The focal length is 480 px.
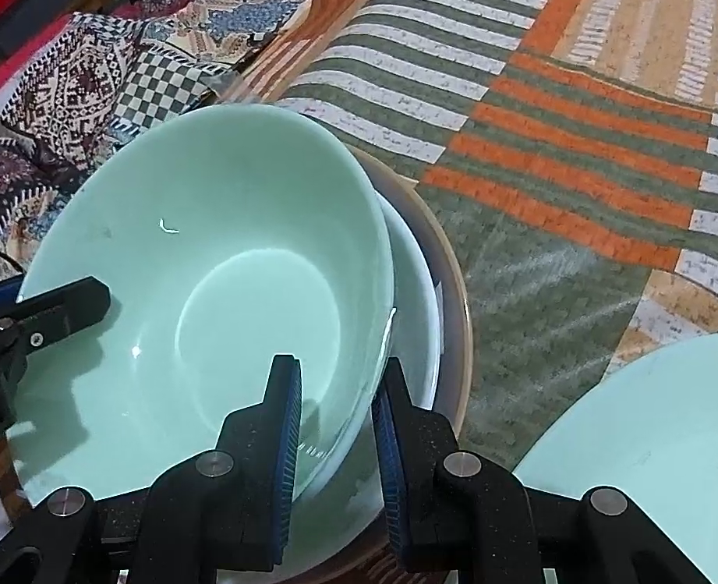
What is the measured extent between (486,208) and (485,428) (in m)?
0.091

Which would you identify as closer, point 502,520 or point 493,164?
point 502,520

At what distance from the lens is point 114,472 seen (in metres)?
0.144

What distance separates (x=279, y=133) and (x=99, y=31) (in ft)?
2.185

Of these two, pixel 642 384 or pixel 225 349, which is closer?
pixel 642 384

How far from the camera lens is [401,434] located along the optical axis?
0.092 meters

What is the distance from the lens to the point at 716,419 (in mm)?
118

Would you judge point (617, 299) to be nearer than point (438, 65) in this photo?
Yes

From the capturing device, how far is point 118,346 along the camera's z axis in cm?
17.1

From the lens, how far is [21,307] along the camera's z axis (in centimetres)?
13.5

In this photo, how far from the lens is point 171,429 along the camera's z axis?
0.531ft

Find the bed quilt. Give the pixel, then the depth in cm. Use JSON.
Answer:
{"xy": [617, 91], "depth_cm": 21.2}

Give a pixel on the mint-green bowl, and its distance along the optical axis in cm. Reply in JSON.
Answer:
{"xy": [218, 285], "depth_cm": 18.1}

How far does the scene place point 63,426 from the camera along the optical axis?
14.7 cm

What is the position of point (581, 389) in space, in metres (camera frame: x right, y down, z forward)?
(0.077, 0.034, 0.151)

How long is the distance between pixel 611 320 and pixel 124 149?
189 millimetres

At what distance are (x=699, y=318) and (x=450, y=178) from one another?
0.123 metres

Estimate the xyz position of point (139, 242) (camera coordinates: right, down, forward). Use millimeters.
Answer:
(-86, -19, 176)

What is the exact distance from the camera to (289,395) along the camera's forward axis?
10.6 centimetres
